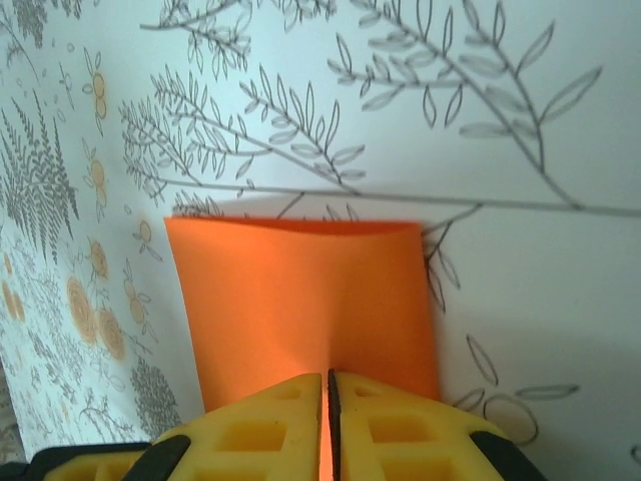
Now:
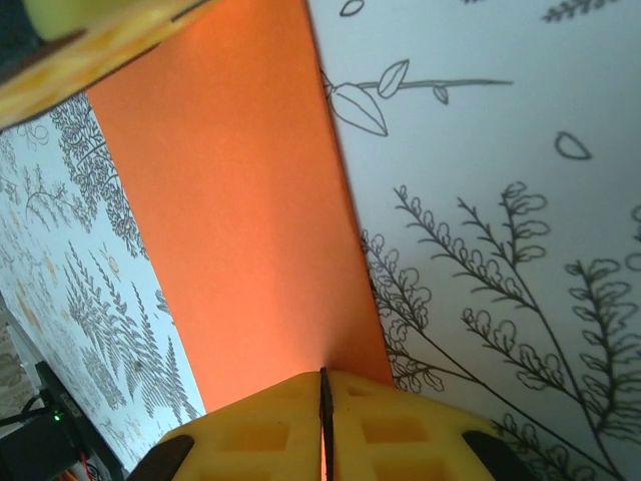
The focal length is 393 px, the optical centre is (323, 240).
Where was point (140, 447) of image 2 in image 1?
out of view
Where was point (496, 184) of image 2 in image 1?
out of view
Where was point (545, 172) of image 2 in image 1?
out of view
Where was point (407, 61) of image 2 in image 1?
out of view
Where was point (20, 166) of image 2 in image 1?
[85, 384]
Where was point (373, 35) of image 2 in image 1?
out of view
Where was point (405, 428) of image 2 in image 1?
on the gripper
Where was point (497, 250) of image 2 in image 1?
out of view
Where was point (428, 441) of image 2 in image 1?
on the gripper
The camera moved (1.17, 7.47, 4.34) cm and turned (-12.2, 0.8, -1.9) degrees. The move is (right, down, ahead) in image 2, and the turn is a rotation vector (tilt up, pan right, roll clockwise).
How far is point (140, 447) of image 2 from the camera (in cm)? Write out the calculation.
Same point in image 1: out of view, so can't triangulate
Depth by eye: about 26.6 cm
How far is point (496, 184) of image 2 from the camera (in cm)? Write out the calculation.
Same point in image 1: out of view, so can't triangulate
Depth by eye: about 5.2 cm
